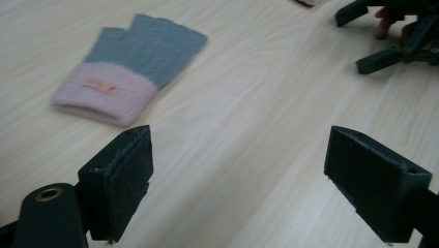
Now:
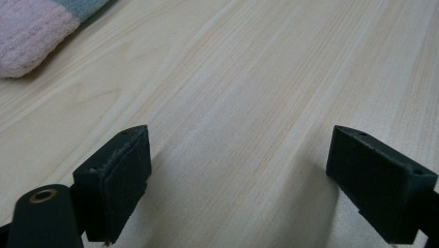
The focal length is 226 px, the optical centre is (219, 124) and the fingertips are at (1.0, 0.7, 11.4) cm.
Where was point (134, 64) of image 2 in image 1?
[191, 123]
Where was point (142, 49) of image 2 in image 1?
[196, 113]
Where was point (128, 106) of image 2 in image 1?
[188, 152]
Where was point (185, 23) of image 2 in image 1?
[223, 97]
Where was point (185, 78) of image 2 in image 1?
[223, 137]
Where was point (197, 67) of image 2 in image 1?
[230, 131]
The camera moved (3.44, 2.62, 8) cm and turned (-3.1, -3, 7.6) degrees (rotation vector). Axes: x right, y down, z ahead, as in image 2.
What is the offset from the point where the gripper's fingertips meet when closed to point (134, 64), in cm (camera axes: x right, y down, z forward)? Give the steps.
In image 1: (191, 123)
Lens distortion: small
With the camera's turn undone = (191, 123) rotated by (3.1, 3, -7.6) degrees = (202, 114)
Disparity in x = 202 - 134 = 68 px
Pixels from centre = 202 - 219 = -17 px
Depth = (focal length · move right - pixels from centre · move ahead) / disparity = (226 · 3.44 - (-17) · 8) / 68 = (777.44 - (-136)) / 68 = 913.44 / 68 = 13.4 cm
Right of the camera = (x - centre x) · depth / focal length = (134 - 219) · 13.4 / 226 = -5.0 cm
Down from the camera = (y - centre y) · depth / focal length = (64 - 124) · 13.4 / 226 = -3.6 cm
Offset = (right, down, depth) - fingertips = (-5.0, -3.6, 13.4) - (1.0, 0.7, 11.4) = (-6.0, -4.3, 2.0) cm
If I closed now, would that point be between the fingertips? no
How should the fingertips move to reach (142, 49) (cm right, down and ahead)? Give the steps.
In image 1: (196, 113)
Lens distortion: small
With the camera's turn undone = (196, 113) rotated by (3.1, 3, -7.6) degrees = (206, 103)
Disparity in x = 206 - 142 = 64 px
Pixels from centre = 206 - 219 = -13 px
Depth = (focal length · move right - pixels from centre · move ahead) / disparity = (226 · 3.44 - (-13) · 8) / 64 = (777.44 - (-104)) / 64 = 881.44 / 64 = 13.8 cm
Right of the camera = (x - centre x) · depth / focal length = (142 - 219) · 13.8 / 226 = -4.7 cm
Down from the camera = (y - centre y) · depth / focal length = (49 - 124) · 13.8 / 226 = -4.6 cm
Offset = (right, down, depth) - fingertips = (-4.7, -4.6, 13.8) - (1.0, 0.7, 11.4) = (-5.7, -5.3, 2.4) cm
If I closed now, would that point be between the fingertips? no
